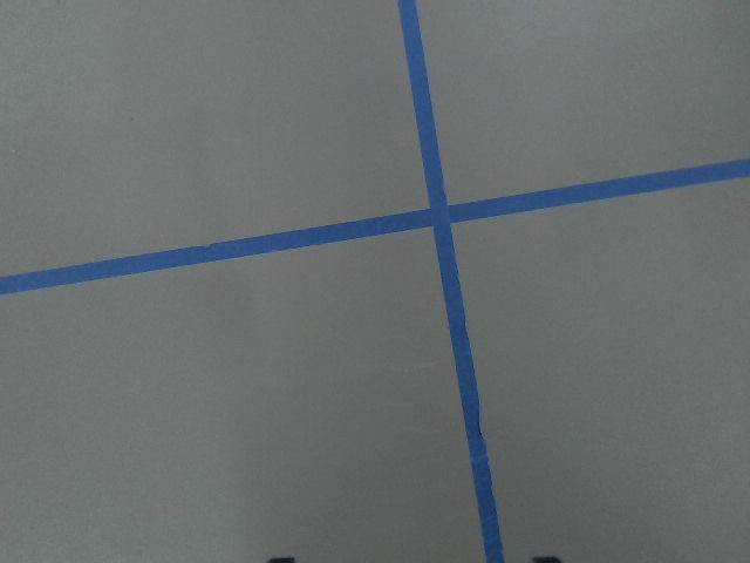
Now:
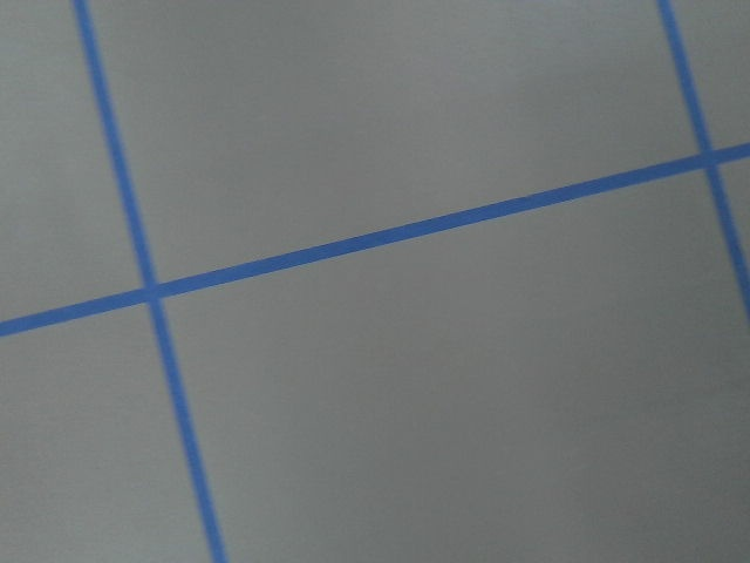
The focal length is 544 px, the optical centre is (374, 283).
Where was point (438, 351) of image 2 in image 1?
[88, 424]
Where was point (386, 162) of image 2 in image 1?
[43, 189]
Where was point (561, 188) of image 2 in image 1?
[255, 237]
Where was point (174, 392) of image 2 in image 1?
out of view
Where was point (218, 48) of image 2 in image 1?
out of view
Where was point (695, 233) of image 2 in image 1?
[418, 307]
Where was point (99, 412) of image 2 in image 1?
out of view
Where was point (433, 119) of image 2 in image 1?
[104, 139]
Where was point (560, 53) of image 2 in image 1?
[268, 68]
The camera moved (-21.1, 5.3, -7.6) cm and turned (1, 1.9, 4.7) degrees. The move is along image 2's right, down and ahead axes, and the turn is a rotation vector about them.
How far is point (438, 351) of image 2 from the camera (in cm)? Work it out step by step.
In image 1: (88, 424)
Lens distortion: small
Without the rotation = (88, 424) rotated by (-1, -1.9, -4.7) degrees = (76, 461)
Disparity in x = 76 - 438 = -362 px
Pixels from centre = 76 - 374 = -298 px
Depth = (focal length × move right - pixels from centre × move ahead) / disparity = (544 × (-21.1) - (-298) × (-7.6)) / (-362) = (-11478.4 - 2264.8) / (-362) = -13743.2 / (-362) = 38.0 cm
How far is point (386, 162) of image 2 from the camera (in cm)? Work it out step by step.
In image 1: (43, 189)
Lens distortion: small
Without the rotation = (43, 189) rotated by (-1, -1.9, -4.7) degrees = (12, 226)
Disparity in x = 12 - 386 = -374 px
Pixels from centre = 12 - 374 = -362 px
Depth = (focal length × move right - pixels from centre × move ahead) / disparity = (544 × (-21.1) - (-362) × (-7.6)) / (-374) = (-11478.4 - 2751.2) / (-374) = -14229.6 / (-374) = 38.0 cm
